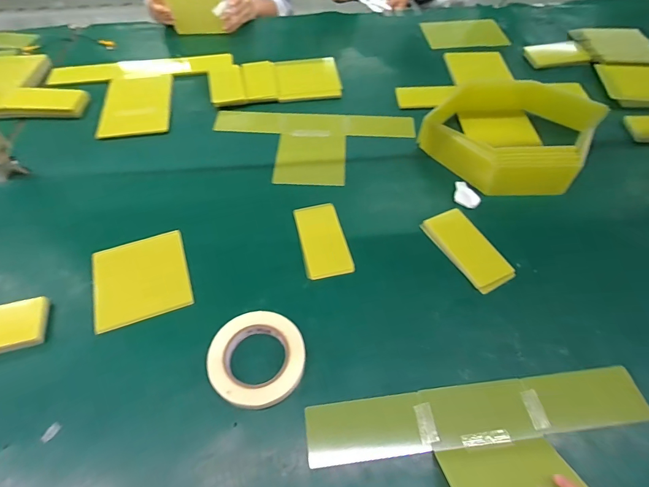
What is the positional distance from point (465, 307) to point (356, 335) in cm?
16.6

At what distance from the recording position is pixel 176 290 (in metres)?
0.553

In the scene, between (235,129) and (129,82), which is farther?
(129,82)

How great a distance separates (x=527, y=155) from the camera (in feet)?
2.345

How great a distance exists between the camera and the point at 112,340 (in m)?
0.511

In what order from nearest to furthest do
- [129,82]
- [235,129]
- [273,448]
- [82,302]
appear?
[273,448], [82,302], [235,129], [129,82]

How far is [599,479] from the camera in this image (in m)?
0.419

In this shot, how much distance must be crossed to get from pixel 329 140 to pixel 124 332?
19.07 inches

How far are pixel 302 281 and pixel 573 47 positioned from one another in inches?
38.11

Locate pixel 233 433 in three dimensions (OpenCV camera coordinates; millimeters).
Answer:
(-108, 226, 442)

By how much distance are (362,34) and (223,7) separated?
0.438 m

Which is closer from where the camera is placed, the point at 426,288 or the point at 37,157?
the point at 426,288

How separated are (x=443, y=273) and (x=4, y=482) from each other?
60.1 cm

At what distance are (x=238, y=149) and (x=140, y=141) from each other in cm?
20.1

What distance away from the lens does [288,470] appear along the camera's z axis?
1.376 feet

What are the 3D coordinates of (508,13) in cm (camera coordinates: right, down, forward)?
(55.7, -69.8, 112.7)

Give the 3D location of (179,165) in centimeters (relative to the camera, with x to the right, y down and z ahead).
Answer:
(-27.9, -15.0, 71.5)

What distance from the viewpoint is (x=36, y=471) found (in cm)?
41.9

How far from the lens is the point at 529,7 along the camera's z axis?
3.722ft

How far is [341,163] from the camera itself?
27.84 inches

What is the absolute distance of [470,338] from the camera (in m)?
0.511

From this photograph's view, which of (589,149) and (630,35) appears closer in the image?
(589,149)

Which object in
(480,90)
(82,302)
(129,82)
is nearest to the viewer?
(82,302)
